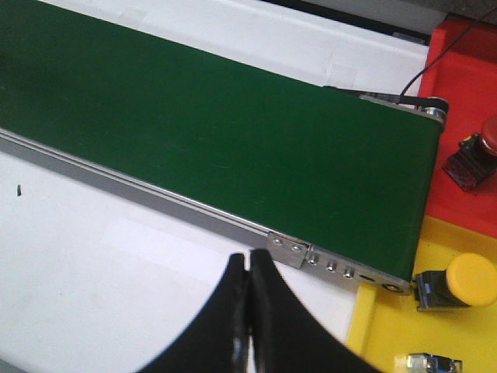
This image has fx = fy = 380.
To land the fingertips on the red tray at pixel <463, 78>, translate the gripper twenty-five centimetres right, two centimetres up and thirty-five centimetres forward.
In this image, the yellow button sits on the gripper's right.
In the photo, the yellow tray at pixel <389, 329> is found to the right of the gripper.
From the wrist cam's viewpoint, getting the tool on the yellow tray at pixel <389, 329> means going down.
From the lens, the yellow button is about twenty-seven centimetres away.
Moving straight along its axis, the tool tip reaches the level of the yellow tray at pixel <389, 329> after sixteen centimetres.
